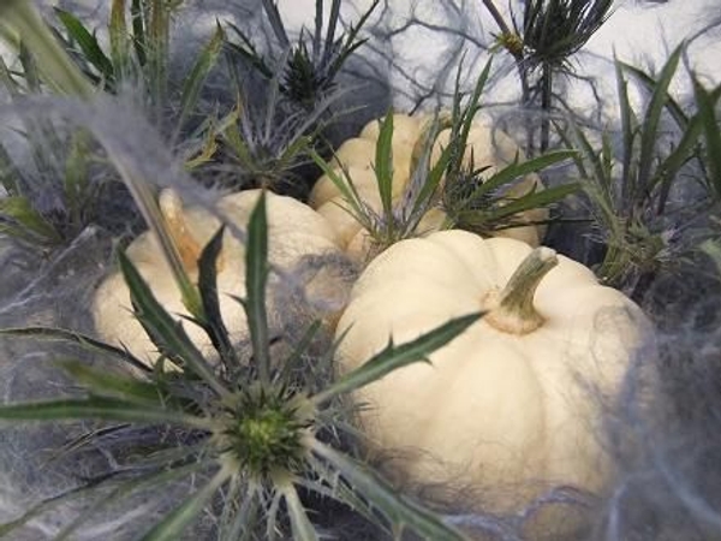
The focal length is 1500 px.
| camera depth of the plant stem seen at 546,103 | 50.8 centimeters |
| the green leaf seen at 257,286 depth from viewpoint | 34.3 centimeters |
| the small white pumpkin seen at 490,366 z distance from camera | 40.5 centimeters |
| camera range to the pumpkin stem seen at 522,295 | 41.5 centimeters |
| farther from viewpoint pixel 302,64 vs pixel 465,420 | pixel 302,64 |
| pixel 686,180 depth estimate | 48.9 centimeters |
